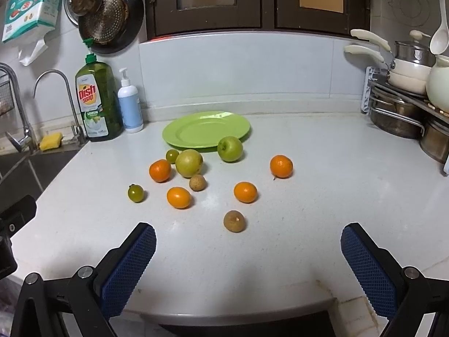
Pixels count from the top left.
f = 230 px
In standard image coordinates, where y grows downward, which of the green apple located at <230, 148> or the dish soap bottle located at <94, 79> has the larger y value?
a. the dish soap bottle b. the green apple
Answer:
b. the green apple
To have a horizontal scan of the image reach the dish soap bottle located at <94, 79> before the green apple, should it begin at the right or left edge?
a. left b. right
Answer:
a. left
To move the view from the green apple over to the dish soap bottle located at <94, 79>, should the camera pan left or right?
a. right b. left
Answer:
b. left
